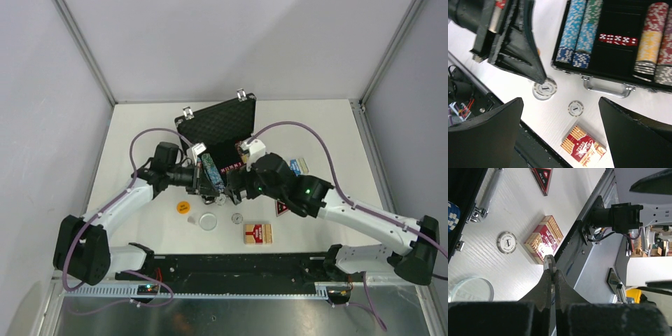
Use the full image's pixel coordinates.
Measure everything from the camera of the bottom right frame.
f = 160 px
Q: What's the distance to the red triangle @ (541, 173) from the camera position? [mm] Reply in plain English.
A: The distance between the lens and the red triangle @ (541, 173) is 333 mm.
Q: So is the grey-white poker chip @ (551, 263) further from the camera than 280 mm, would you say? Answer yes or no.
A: No.
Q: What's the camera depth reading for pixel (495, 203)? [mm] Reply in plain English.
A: The estimated depth of pixel (495, 203) from the camera is 260 mm.
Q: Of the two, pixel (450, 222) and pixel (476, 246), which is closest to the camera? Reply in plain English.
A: Of pixel (450, 222) and pixel (476, 246), the one in front from the camera's view is pixel (450, 222).
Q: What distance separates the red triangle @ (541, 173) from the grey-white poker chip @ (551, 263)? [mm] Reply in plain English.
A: The distance separating the red triangle @ (541, 173) and the grey-white poker chip @ (551, 263) is roughly 258 mm.
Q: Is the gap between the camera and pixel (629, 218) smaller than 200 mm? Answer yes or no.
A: No.
